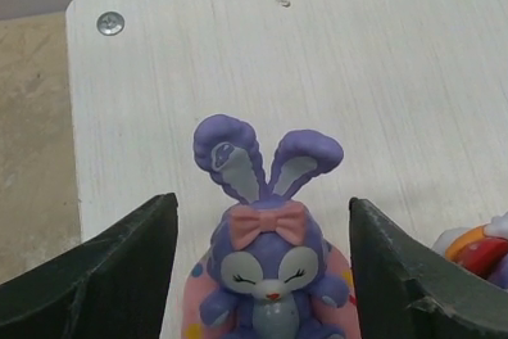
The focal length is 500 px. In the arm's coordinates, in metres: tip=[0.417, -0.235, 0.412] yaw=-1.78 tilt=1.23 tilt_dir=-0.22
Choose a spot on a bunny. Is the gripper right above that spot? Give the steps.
Bunny: pixel (268, 245)
Spot straight below the gripper: (261, 204)
Offset right in the image ~ 0.003 m
Offset up in the image ~ -0.013 m
Image right, in the arm's axes = (cos(yaw), sin(yaw)) = (cos(-1.78), sin(-1.78)) = (-0.208, -0.978)
Image up, in the arm's axes = (-sin(yaw), cos(yaw)) = (0.978, -0.208)
Move = offset right * image right + offset up * image up = 0.003 * (-0.208, -0.978) + (-0.013) * (0.978, -0.208) = (-0.013, 0.000) m
Goal = tip + move = (0.417, -0.235) + (-0.013, 0.000) = (0.404, -0.235) m
Length of the move = sqrt((-0.013)**2 + 0.000**2) = 0.013 m
Lined up (within 0.02 m)? 0.013 < 0.02, so yes
